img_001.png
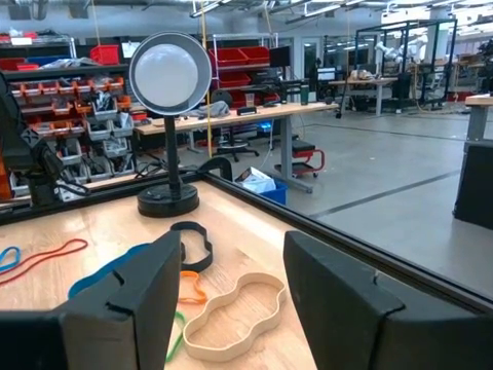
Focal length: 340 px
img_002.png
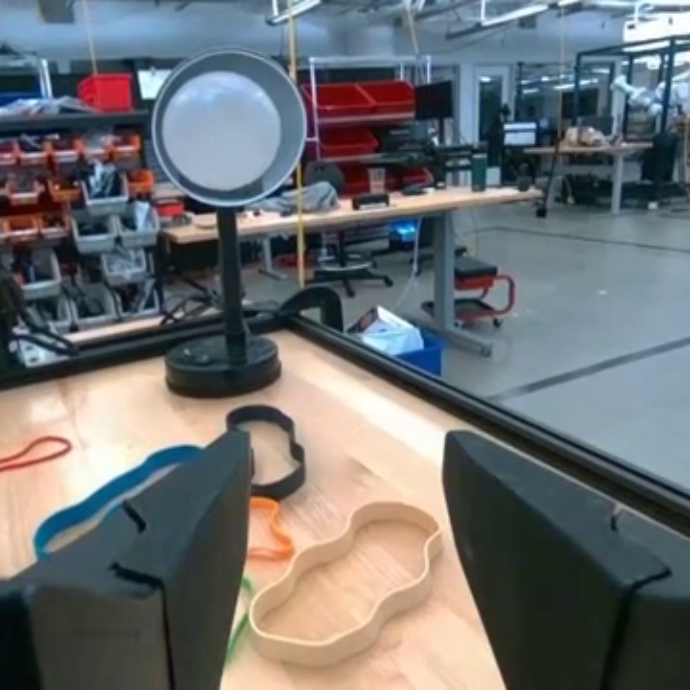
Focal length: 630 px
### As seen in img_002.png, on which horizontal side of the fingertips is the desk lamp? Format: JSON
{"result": "left"}

